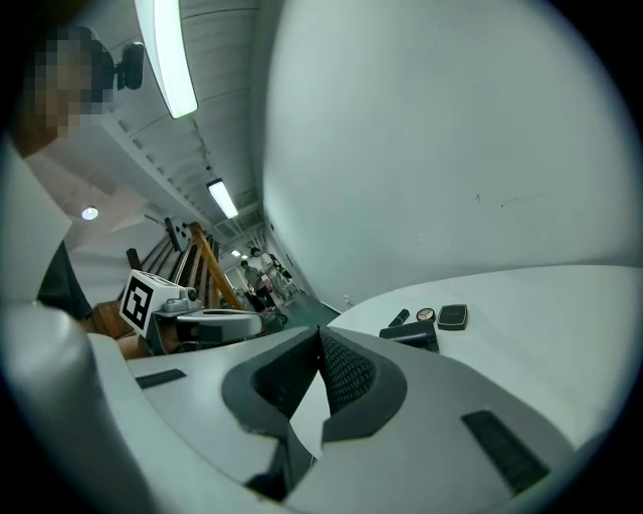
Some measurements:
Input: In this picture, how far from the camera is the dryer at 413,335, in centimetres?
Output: 25.0
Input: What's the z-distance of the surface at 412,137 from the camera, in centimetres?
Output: 32.9
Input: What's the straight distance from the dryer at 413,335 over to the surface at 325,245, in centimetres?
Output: 106.4
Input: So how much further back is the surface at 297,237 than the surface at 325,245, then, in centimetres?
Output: 57.2
